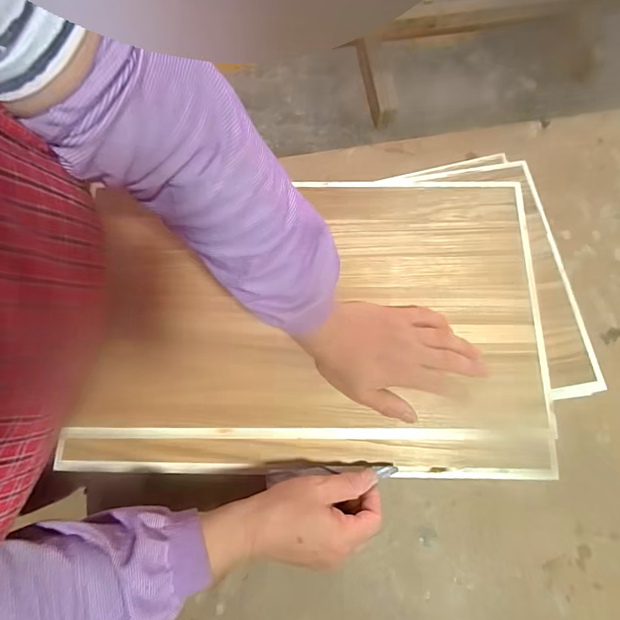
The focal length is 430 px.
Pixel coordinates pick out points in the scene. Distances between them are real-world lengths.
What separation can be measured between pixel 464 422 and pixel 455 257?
0.168m

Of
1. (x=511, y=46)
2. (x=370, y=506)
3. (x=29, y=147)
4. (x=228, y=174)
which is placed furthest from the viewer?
(x=511, y=46)

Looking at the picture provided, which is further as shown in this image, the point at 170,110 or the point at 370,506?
the point at 370,506

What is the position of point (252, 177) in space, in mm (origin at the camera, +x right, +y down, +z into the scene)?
(-34, -77, 250)

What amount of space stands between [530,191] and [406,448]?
1.085 ft

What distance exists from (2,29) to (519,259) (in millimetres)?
442

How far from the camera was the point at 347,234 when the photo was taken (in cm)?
45.7

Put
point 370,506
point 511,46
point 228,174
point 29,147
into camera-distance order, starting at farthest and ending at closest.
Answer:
point 511,46 > point 370,506 > point 228,174 > point 29,147

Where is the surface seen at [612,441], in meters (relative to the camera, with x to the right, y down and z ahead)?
(0.317, 0.138, 0.449)

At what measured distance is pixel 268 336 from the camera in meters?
0.428

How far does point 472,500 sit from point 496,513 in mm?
26

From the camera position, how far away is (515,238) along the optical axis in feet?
1.485

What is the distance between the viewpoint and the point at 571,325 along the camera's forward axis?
45.0cm

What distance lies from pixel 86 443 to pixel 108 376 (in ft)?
0.207

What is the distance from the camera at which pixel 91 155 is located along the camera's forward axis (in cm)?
19.6

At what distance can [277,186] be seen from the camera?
0.860 feet

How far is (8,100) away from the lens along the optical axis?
16.6 centimetres

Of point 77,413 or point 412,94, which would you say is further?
point 412,94

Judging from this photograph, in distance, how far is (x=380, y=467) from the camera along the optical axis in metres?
0.394

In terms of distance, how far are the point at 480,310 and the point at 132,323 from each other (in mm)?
353

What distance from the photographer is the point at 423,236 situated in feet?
1.498

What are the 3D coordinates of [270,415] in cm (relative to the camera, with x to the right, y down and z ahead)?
(-3.8, 10.0, 40.6)
